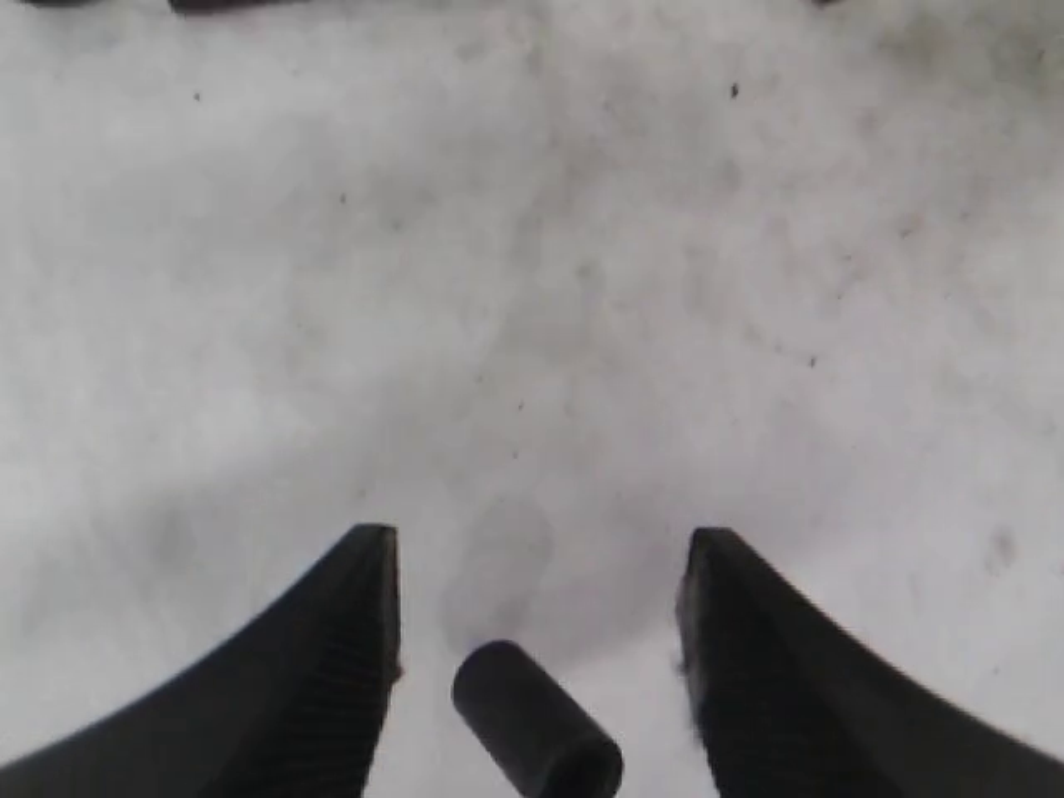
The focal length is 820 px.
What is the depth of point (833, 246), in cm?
19.6
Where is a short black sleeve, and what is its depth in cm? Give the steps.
Position in the image: (536, 742)
Edges: (500, 767), (571, 697)
Apparent size = √((571 - 500)² + (767 - 697)²) = 100 px
Actual size ≈ 1.8 cm
Depth = focal length × actual size / apparent size = 820 × 1.8 / 100 = 14.8 cm
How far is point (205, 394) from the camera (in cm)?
16.1
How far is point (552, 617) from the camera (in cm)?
18.0
